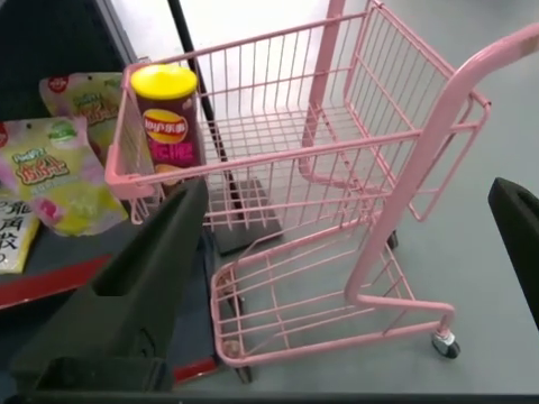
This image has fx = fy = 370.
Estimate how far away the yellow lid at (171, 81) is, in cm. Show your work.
True size ≈ 7.0 cm
Endpoints: (130, 81), (197, 81)
Size in the image = 197 - 130 = 67 px
Distance = focal length · true size / size in the image = 370 · 7.0 / 67 = 38.7 cm
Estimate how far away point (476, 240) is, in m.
1.224
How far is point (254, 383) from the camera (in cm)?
94.6
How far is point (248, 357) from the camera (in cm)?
90.4
